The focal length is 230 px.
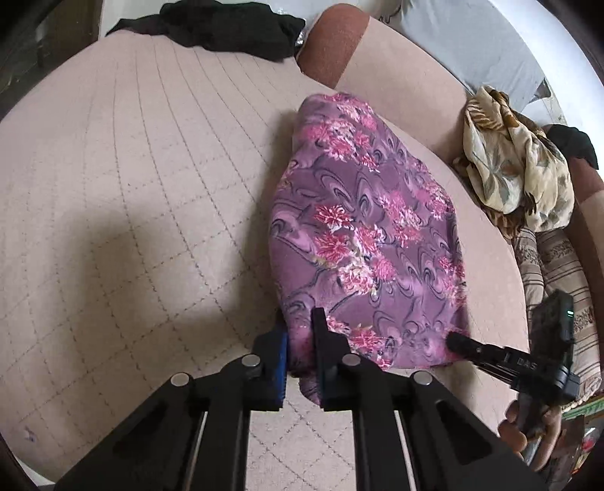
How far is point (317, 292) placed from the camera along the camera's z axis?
0.416ft

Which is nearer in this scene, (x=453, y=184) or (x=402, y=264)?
(x=402, y=264)

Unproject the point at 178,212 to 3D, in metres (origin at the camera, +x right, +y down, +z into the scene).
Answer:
(-0.092, -0.030, 0.156)

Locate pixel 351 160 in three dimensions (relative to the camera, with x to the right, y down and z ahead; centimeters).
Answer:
(4.2, -7.7, 18.0)

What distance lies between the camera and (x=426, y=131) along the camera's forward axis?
46.3 cm

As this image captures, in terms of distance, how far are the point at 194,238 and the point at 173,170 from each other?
6.9 centimetres

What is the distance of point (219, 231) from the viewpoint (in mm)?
163

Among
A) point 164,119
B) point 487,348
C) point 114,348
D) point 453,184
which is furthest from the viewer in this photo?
point 453,184

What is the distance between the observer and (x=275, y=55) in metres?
0.32

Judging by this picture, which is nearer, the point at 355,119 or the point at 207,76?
the point at 355,119

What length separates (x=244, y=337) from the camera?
140 millimetres

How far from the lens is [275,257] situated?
5.31 inches

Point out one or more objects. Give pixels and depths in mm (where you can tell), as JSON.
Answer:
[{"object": "striped cushion", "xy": [558, 272]}, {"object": "beige leaf-print scarf", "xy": [517, 170]}, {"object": "black garment", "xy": [225, 27]}, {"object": "brown bolster", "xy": [333, 41]}, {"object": "pale quilted seat", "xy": [132, 188], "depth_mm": 145}]

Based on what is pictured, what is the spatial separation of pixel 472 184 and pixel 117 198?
2.268ft

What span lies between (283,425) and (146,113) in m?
0.31

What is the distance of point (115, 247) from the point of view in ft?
0.41

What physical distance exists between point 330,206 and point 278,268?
0.184ft

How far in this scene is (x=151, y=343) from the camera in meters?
0.11
